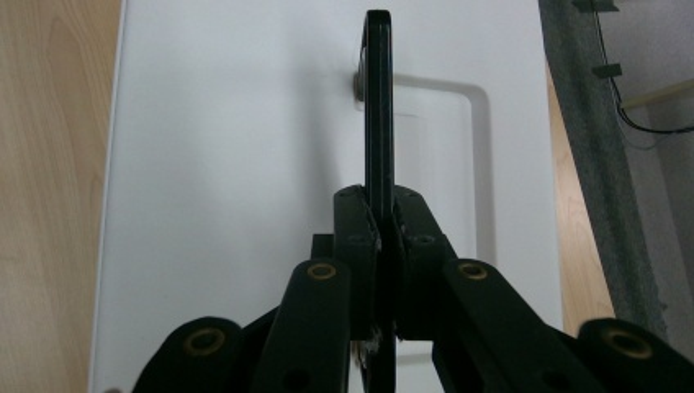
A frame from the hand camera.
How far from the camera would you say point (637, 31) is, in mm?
That's 1385 mm.
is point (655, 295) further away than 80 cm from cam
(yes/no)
Yes.
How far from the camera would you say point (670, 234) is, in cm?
Point (670, 234) sits about 134.0 cm away.
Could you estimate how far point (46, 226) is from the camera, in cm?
Depth: 26.4 cm.
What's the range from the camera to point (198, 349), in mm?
Approximately 57 mm.
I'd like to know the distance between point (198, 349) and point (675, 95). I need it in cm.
Around 166.4 cm.
